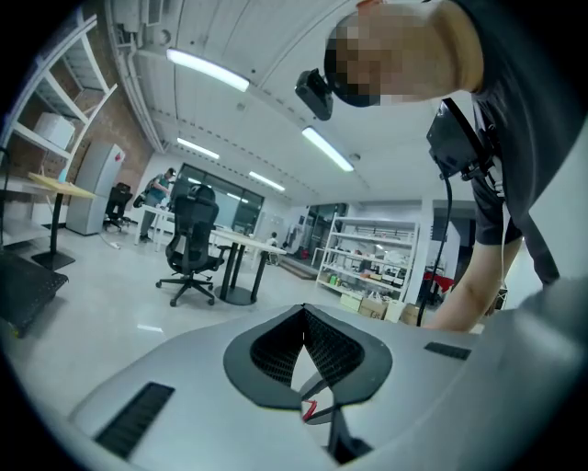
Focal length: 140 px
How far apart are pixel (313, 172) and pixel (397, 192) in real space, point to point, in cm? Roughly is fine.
231
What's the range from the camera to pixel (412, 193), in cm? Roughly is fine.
286
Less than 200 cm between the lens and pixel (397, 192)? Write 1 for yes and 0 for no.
0
